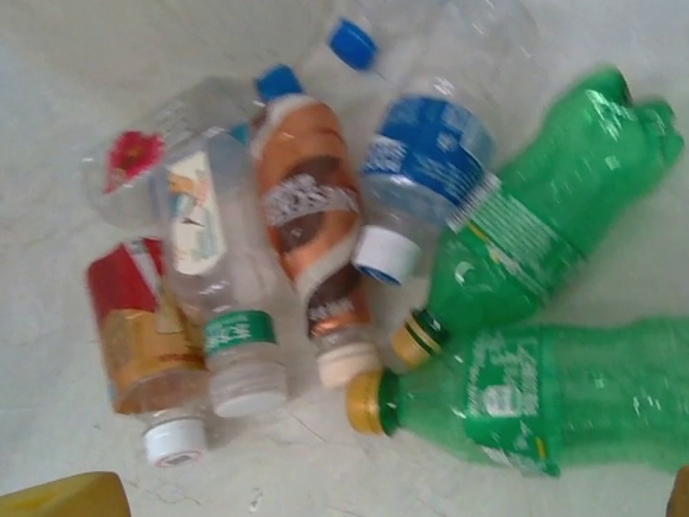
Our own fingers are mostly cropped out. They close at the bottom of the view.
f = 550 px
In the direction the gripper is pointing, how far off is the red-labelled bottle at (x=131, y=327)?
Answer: 19.2 centimetres ahead.
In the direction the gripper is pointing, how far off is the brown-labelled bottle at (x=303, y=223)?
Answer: 20.4 centimetres ahead.
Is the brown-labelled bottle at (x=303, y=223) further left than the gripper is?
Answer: Yes
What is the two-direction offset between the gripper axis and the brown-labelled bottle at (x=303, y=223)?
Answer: Shift 4.7 centimetres to the left and 2.0 centimetres down.
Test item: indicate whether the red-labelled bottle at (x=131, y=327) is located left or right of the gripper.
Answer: Easy: left.
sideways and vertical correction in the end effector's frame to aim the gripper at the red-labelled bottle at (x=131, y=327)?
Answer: The sideways and vertical offset from the gripper's axis to the red-labelled bottle at (x=131, y=327) is 14.4 centimetres to the left and 7.7 centimetres down.
